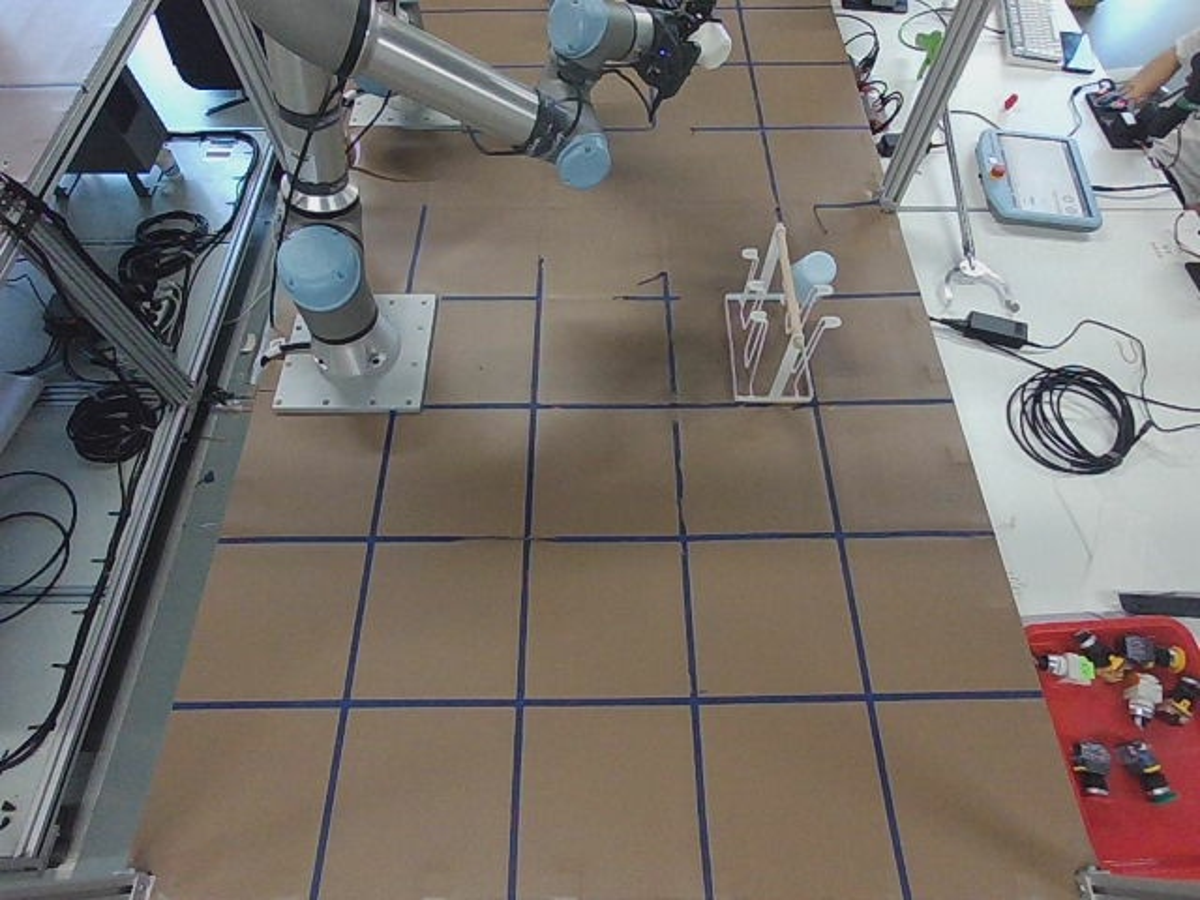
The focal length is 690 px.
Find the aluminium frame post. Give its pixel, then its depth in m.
(960, 38), 1.103 m
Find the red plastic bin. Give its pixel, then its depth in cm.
(1131, 831), 91.9 cm
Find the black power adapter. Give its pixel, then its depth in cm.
(990, 325), 133.0 cm
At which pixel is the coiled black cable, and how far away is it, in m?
(1071, 420), 1.231 m
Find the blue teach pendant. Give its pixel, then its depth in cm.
(1026, 179), 151.8 cm
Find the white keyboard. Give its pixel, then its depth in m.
(1041, 38), 1.767 m
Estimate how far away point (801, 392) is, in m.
1.181
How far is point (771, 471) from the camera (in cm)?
111.6
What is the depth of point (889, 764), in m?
0.901
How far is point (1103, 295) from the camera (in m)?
1.386
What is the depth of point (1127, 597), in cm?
106.7
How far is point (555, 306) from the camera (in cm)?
129.1
